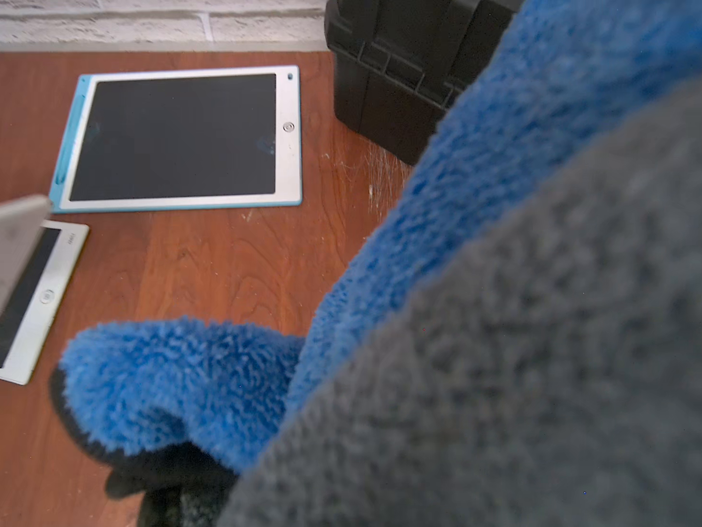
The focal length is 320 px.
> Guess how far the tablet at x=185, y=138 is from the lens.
375 mm or so.
